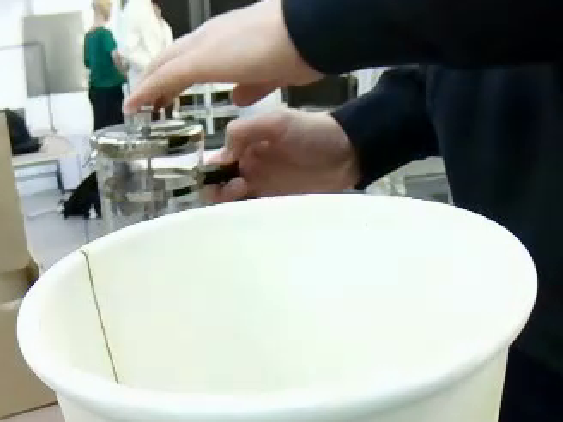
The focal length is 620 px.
Which one's further back, the spot at (4, 215) or the spot at (150, 24)? Answer: spot at (150, 24)
In this picture, how far from the camera is the spot at (114, 62)? I need it in feet. Just the number. Answer: 13.9
What distance separates the spot at (71, 30) from the spot at (133, 57)? I need it in feet. Just the number. Answer: 7.3
How far apart, point to point, are the spot at (4, 215) and the spot at (74, 31)? I need it in feet. Just the number. Answer: 18.8
depth of the spot at (71, 30)
I need it in feet. Just the number. Answer: 18.6
How far does the spot at (215, 117) lie from the point of view of this shot? I need it in feet. Just the number. Answer: 17.2
